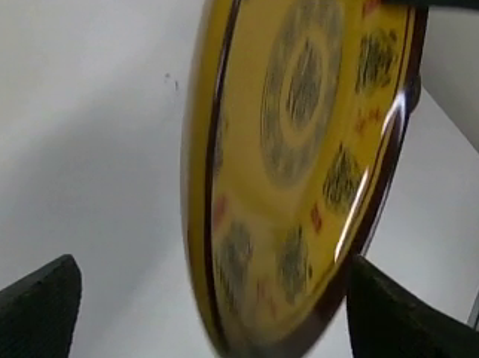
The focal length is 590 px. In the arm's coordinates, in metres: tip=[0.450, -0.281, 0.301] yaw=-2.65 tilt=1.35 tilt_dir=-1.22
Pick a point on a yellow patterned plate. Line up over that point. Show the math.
Yellow patterned plate: at (307, 83)
Spot straight below the gripper: (208, 264)
Offset right in the image ≈ 0.020 m
Offset up in the image ≈ 0.053 m
Image right, in the arm's axes = (cos(yaw), sin(yaw)) = (cos(-2.65), sin(-2.65)) = (-0.882, -0.472)
Image up, in the arm's axes = (-sin(yaw), cos(yaw)) = (0.472, -0.882)
Move = offset right · image right + offset up · image up = 0.020 · (-0.882, -0.472) + 0.053 · (0.472, -0.882) = (0.007, -0.056) m
New position = tip + move = (0.450, -0.281) + (0.007, -0.056) = (0.457, -0.337) m
Length of the move = √(0.007² + (-0.056)²) = 0.056 m
Lined up before moving (within 0.02 m)? 0.056 ≥ 0.02, so no
